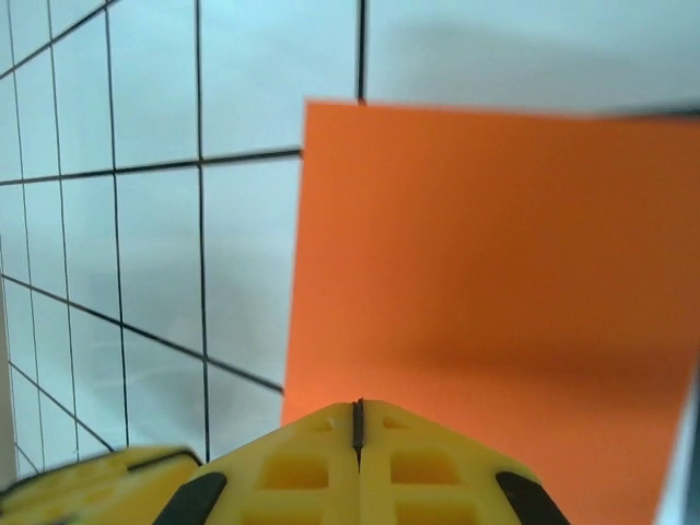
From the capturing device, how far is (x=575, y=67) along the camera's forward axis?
10.6 cm

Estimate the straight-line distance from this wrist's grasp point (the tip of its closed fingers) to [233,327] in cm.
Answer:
12.7

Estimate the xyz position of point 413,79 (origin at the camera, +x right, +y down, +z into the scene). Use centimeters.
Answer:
(2.0, -5.8, 13.4)

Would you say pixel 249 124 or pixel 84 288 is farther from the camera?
pixel 84 288

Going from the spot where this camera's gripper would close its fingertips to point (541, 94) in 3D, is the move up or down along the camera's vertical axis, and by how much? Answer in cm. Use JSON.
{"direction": "up", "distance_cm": 7.9}

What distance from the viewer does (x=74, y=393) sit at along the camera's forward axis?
0.36m

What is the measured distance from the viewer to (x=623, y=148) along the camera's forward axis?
0.09 meters

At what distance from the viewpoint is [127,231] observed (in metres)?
0.27

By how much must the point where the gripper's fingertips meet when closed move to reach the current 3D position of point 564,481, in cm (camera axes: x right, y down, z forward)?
(5.0, 1.8, 1.1)

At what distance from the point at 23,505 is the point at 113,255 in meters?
0.18

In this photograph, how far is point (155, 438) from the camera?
27.1 centimetres

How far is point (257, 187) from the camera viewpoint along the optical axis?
0.19 metres

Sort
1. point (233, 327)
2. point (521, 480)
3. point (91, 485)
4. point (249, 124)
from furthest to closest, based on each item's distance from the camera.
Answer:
point (233, 327) > point (249, 124) > point (91, 485) > point (521, 480)

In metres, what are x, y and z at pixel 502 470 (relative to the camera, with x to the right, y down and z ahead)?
(0.022, 0.030, 0.063)

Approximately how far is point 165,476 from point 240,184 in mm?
119

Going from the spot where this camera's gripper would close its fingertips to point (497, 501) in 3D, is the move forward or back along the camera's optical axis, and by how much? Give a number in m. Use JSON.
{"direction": "back", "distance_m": 0.037}

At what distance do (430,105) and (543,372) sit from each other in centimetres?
8.3

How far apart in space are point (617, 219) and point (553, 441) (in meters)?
0.05

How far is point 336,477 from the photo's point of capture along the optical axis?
6.2cm

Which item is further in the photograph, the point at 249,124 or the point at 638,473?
the point at 249,124

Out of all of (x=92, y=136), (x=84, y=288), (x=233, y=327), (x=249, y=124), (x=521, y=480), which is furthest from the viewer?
(x=84, y=288)

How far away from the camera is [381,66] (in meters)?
0.14

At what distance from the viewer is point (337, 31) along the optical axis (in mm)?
151

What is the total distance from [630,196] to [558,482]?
0.07 m

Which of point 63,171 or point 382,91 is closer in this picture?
point 382,91

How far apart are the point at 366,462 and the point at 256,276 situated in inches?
5.34

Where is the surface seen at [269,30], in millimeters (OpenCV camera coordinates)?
(-32, -96, 173)
